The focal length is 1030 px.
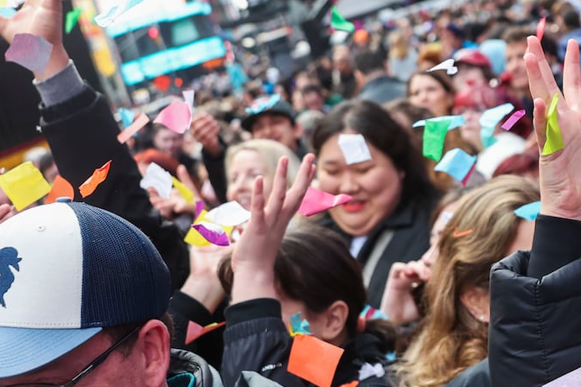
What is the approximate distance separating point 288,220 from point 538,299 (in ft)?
2.63

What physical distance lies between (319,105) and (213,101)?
5.17 metres

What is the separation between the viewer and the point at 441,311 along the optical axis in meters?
2.89

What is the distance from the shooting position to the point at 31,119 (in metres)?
10.2

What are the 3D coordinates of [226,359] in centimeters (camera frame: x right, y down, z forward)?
(-15, 39, 243)

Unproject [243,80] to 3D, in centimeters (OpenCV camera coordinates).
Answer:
(-87, -213, 2031)

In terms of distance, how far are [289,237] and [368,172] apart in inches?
47.3

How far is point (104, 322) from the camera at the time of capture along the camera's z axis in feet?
6.19

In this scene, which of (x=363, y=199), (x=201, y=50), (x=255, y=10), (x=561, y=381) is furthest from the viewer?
(x=201, y=50)

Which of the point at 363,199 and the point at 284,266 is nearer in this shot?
the point at 284,266

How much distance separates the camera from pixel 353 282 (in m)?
3.11

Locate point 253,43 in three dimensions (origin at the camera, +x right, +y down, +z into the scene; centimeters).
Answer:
(-90, -384, 2753)

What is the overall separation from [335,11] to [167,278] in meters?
2.40

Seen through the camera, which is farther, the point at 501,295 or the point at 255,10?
the point at 255,10

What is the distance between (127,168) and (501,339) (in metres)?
1.55

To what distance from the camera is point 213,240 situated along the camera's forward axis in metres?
3.13

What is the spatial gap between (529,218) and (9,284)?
148 centimetres

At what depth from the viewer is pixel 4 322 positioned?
6.17ft

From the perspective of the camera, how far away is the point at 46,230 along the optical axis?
6.34ft

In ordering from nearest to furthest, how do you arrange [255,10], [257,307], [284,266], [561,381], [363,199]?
[561,381], [257,307], [284,266], [363,199], [255,10]

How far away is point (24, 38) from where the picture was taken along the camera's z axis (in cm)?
290

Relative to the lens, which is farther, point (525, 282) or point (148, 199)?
point (148, 199)

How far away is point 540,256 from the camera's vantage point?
1.93 m
